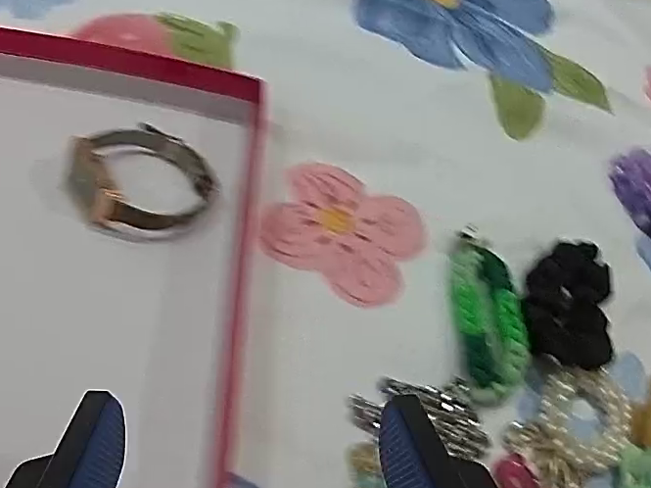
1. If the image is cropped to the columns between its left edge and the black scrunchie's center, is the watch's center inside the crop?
yes
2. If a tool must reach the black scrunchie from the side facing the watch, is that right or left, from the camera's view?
left
